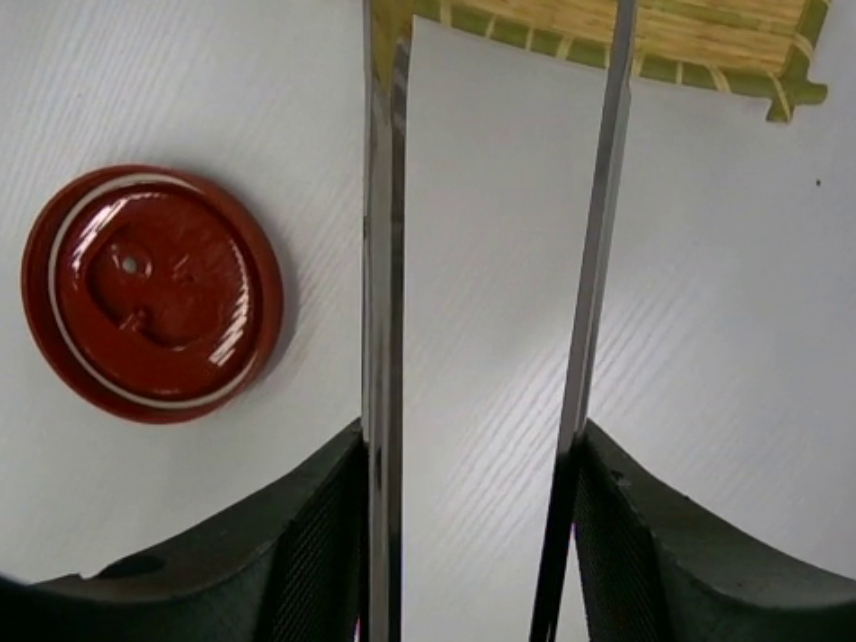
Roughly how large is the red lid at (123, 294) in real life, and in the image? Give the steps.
Actual size ≈ 12.0 cm
Edges: (24, 294), (281, 294)
Apparent size = 281 - 24 = 257 px
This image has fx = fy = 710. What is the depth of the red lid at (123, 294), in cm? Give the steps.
Distance = focal length × actual size / apparent size = 710 × 12.0 / 257 = 33.2 cm
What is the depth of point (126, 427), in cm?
34.5
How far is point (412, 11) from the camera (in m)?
0.289
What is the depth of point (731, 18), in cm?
27.2
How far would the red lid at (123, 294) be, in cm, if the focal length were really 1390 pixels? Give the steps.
Distance = focal length × actual size / apparent size = 1390 × 12.0 / 257 = 64.9 cm
